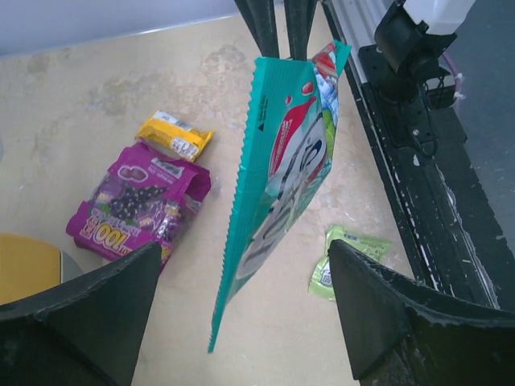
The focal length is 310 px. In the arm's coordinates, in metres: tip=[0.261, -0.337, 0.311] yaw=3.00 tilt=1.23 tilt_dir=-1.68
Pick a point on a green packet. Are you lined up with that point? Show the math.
Green packet: pixel (374, 247)
Going straight down, the gripper lands at: (244, 248)
Gap right in the picture ≈ 0.134 m
Gap up in the picture ≈ 0.065 m
Picture right, in the arm's axes = (cos(yaw), sin(yaw)) = (cos(3.00), sin(3.00)) = (-0.990, 0.141)
Picture up, in the arm's axes = (-sin(yaw), cos(yaw)) = (-0.141, -0.990)
Move = gap right · picture right + gap up · picture up = 0.134 · (-0.990, 0.141) + 0.065 · (-0.141, -0.990) = (-0.142, -0.045) m
Target = tip + move = (0.261, -0.337) + (-0.142, -0.045) = (0.119, -0.382) m
Length of the move = √((-0.142)² + (-0.045)²) = 0.149 m
Lined up (within 0.02 m)? 0.149 ≥ 0.02, so no
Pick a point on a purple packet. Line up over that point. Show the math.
Purple packet: pixel (147, 199)
Going straight down, the gripper lands at: (244, 248)
Gap right in the picture ≈ -0.163 m
Gap up in the picture ≈ 0.122 m
Picture right, in the arm's axes = (cos(yaw), sin(yaw)) = (cos(3.00), sin(3.00)) = (-0.990, 0.141)
Picture up, in the arm's axes = (-sin(yaw), cos(yaw)) = (-0.141, -0.990)
Move = gap right · picture right + gap up · picture up = -0.163 · (-0.990, 0.141) + 0.122 · (-0.141, -0.990) = (0.144, -0.144) m
Target = tip + move = (0.261, -0.337) + (0.144, -0.144) = (0.405, -0.481) m
Length of the move = √(0.144² + (-0.144)²) = 0.204 m
Lined up before the move (within 0.02 m)? 0.204 ≥ 0.02, so no
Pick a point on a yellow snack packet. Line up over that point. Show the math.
Yellow snack packet: pixel (165, 130)
Going straight down, the gripper lands at: (244, 248)
Gap right in the picture ≈ -0.166 m
Gap up in the picture ≈ 0.250 m
Picture right, in the arm's axes = (cos(yaw), sin(yaw)) = (cos(3.00), sin(3.00)) = (-0.990, 0.141)
Picture up, in the arm's axes = (-sin(yaw), cos(yaw)) = (-0.141, -0.990)
Move = gap right · picture right + gap up · picture up = -0.166 · (-0.990, 0.141) + 0.250 · (-0.141, -0.990) = (0.129, -0.271) m
Target = tip + move = (0.261, -0.337) + (0.129, -0.271) = (0.390, -0.608) m
Length of the move = √(0.129² + (-0.271)²) = 0.300 m
Lined up before the move (within 0.02 m)? 0.300 ≥ 0.02, so no
